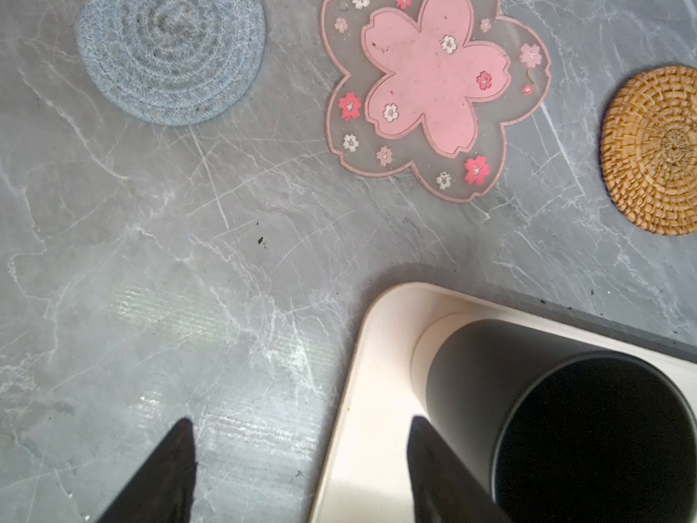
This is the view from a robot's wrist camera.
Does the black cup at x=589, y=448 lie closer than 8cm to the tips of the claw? no
